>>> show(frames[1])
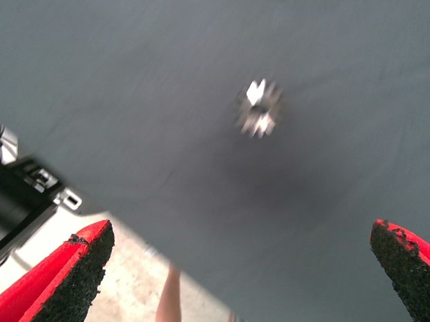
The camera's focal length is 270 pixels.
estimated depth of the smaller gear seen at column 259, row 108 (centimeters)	23
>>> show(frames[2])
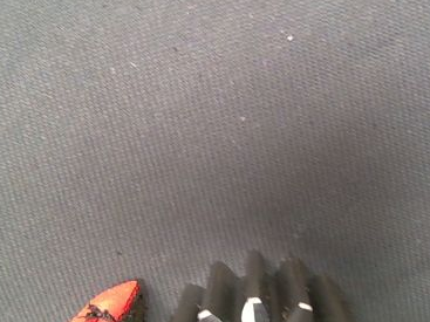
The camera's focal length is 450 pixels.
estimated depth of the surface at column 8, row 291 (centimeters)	10
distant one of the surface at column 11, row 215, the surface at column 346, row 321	surface at column 11, row 215
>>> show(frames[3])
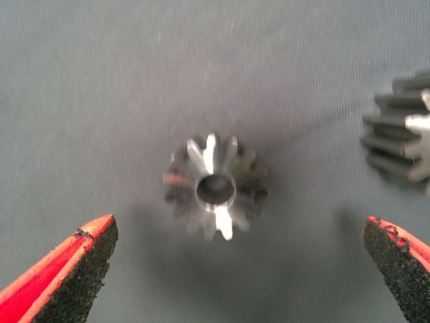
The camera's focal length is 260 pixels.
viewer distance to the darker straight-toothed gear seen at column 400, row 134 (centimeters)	10
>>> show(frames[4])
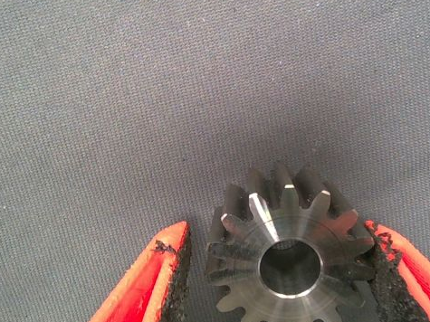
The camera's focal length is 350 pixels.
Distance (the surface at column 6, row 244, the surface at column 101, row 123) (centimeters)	5
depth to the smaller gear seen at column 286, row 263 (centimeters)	9
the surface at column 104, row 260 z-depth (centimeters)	11
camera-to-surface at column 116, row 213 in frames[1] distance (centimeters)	30
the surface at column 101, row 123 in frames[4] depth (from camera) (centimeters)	10
